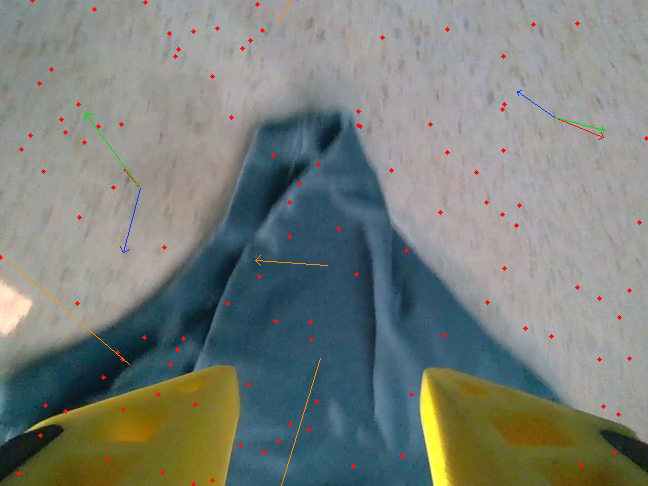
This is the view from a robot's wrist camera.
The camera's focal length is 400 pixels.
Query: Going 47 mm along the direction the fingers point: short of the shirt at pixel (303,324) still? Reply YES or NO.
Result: YES
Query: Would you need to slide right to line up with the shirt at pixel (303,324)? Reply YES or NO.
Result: NO
